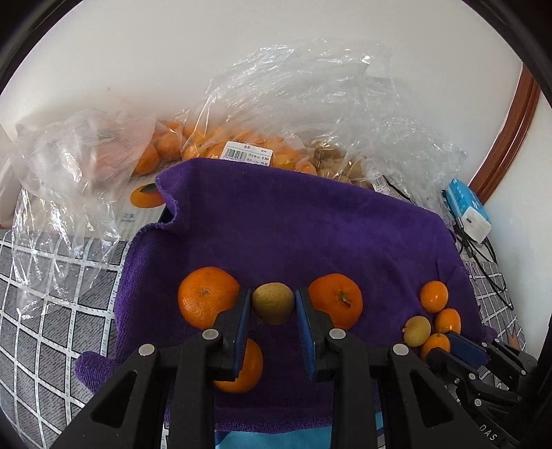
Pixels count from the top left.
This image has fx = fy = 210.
The camera is separated from the spot at (343,264) by nineteen centimetres.
The camera is separated from the spot at (276,252) by eighteen centimetres.
The camera is separated from the spot at (120,220) by seventeen centimetres.
The camera is separated from the spot at (335,306) by twelve centimetres.
The camera is separated from the spot at (236,82) by twenty centimetres.
The camera is separated from the spot at (265,378) by twelve centimetres.
